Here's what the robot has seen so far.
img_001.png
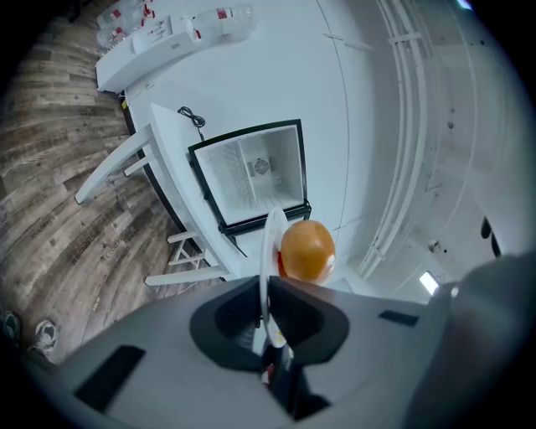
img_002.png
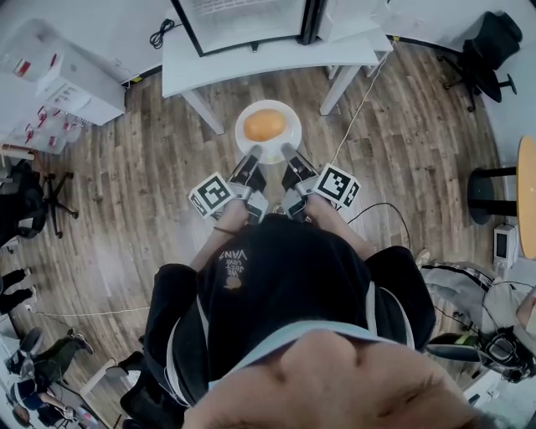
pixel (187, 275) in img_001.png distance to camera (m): 0.650
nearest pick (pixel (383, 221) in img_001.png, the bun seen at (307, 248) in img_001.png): bun seen at (307, 248) in img_001.png
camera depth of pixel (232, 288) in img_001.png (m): 0.079
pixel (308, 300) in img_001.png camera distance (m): 0.065
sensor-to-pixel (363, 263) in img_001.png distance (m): 2.200
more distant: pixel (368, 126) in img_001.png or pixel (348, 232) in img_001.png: pixel (348, 232) in img_001.png
